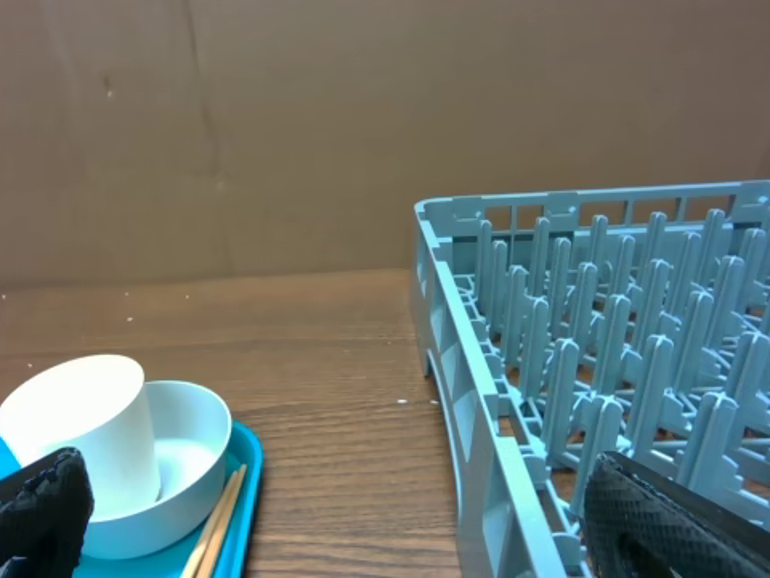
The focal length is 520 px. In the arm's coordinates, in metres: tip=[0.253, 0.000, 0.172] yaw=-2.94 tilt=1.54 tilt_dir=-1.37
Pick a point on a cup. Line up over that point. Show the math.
Cup: pixel (84, 426)
Spot straight below the gripper: below the image
Error right in the image ≈ -0.136 m
Error up in the image ≈ 0.135 m
Image right, in the arm's axes = (cos(yaw), sin(yaw)) = (cos(-2.94), sin(-2.94)) = (-0.980, -0.200)
Image up, in the arm's axes = (-sin(yaw), cos(yaw)) = (0.200, -0.980)
Move = error right · image right + error up · image up = -0.136 · (-0.980, -0.200) + 0.135 · (0.200, -0.980) = (0.160, -0.105) m
Target = tip + move = (0.253, 0.000) + (0.160, -0.105) = (0.413, -0.105) m
Length of the move = √(0.160² + (-0.105)²) = 0.191 m
Lined up already (within 0.02 m)? 0.191 ≥ 0.02, so no
